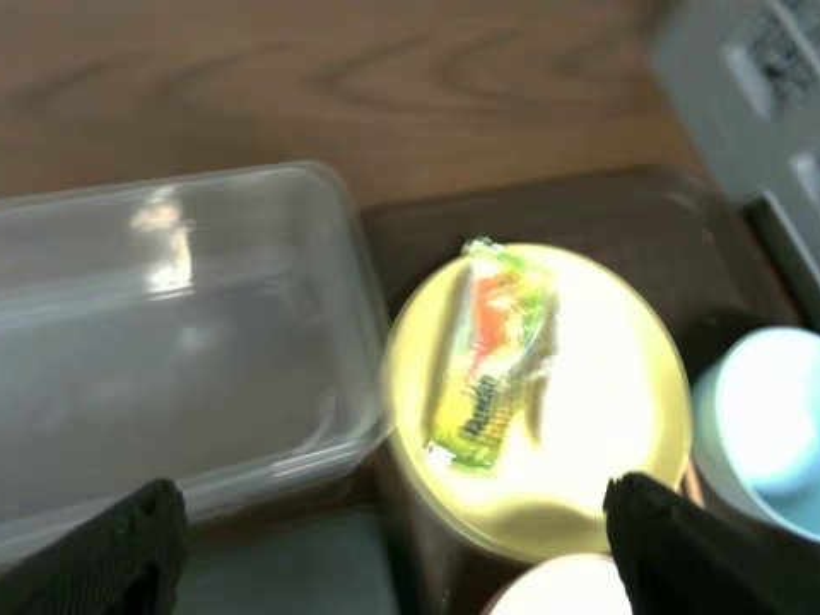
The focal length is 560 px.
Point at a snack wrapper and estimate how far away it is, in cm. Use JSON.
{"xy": [496, 351], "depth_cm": 33.2}
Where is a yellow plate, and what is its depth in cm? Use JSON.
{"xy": [610, 427], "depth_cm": 34.2}
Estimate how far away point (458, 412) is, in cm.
31.7
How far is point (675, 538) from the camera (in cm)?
7.0
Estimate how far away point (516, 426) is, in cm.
33.2
